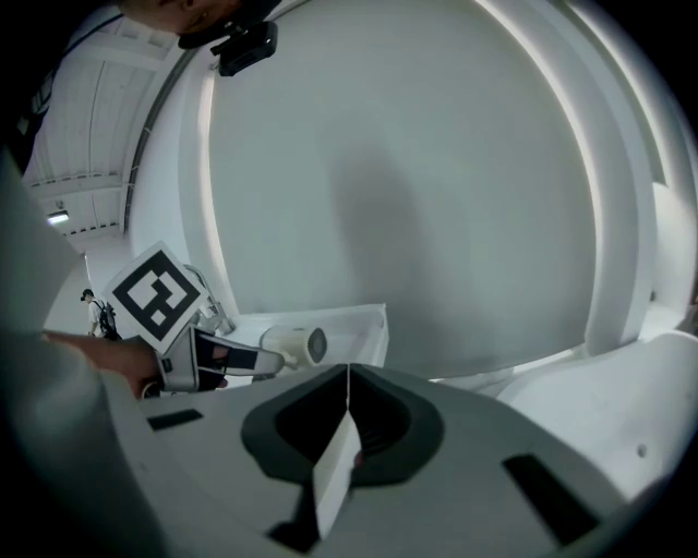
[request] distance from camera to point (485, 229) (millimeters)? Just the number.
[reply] 345
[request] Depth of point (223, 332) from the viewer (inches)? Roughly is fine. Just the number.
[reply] 17
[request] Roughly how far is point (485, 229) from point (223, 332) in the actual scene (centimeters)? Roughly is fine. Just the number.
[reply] 83
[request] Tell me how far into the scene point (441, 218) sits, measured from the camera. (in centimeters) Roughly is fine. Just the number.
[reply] 37
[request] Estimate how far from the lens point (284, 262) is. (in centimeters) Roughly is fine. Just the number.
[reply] 55
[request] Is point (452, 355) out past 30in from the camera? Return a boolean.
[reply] false
